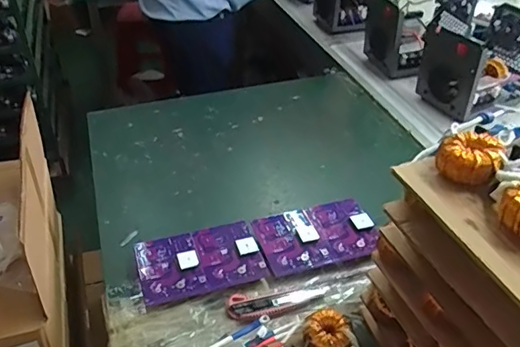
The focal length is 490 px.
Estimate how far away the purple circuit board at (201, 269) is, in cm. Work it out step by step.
Opposite edges: (138, 278), (260, 251)
True size ≈ 20.4 cm
Size in pixels = sqrt((260 - 138)^2 + (278 - 251)^2) = 125 px
Distance from the camera = focal length * true size / size in pixels = 490 * 20.4 / 125 = 80.0 cm
